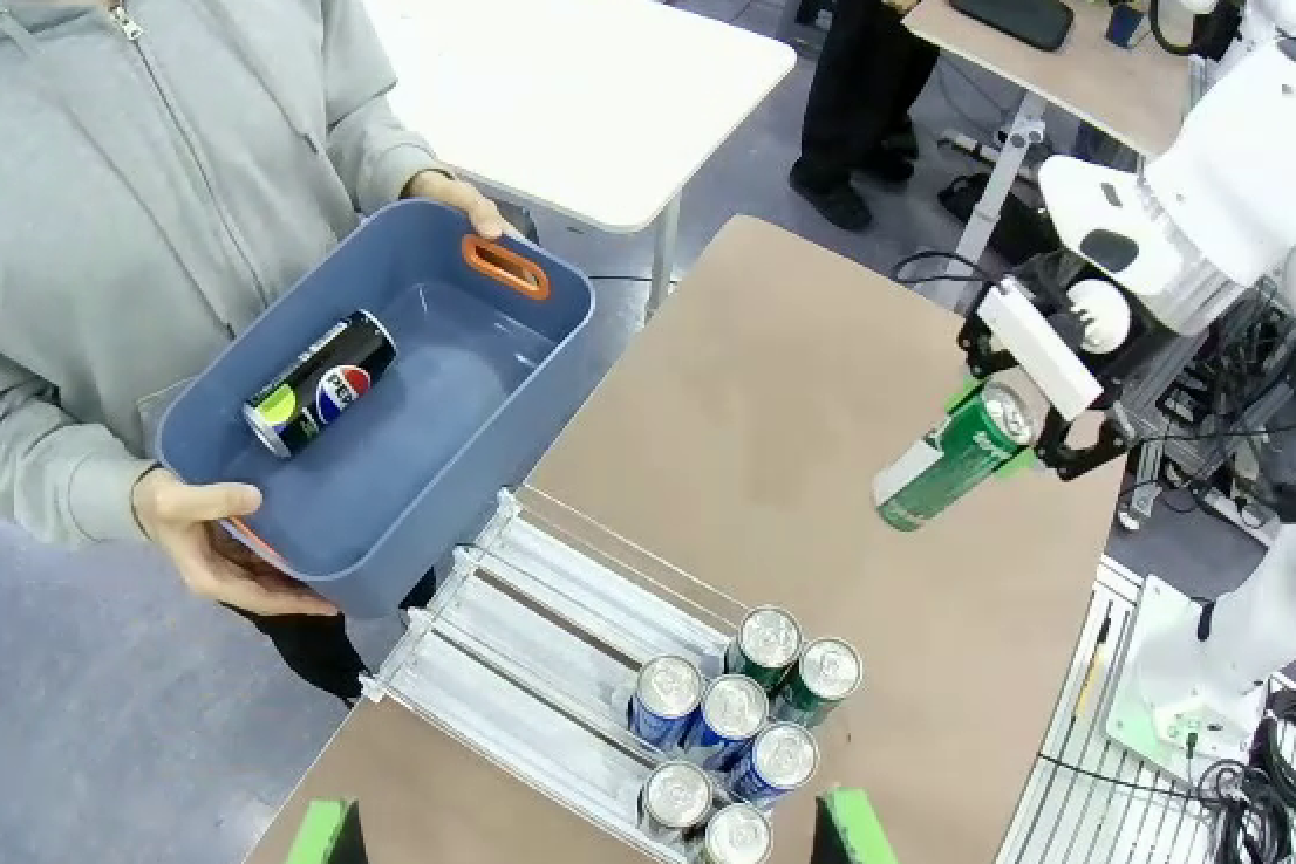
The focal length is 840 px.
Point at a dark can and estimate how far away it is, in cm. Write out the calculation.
Location: (737, 705)
Edges: (699, 710), (755, 734)
Size in the image = sqrt((755 - 699)**2 + (734 - 710)**2) = 61 px
Physical size ~ 4.6 cm
Depth = focal length * physical size / size in the image = 840 * 4.6 / 61 = 63.3 cm
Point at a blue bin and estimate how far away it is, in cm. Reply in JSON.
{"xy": [460, 310], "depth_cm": 68.7}
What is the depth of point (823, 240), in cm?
224.3
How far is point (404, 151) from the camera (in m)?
0.689
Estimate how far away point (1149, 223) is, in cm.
34.5
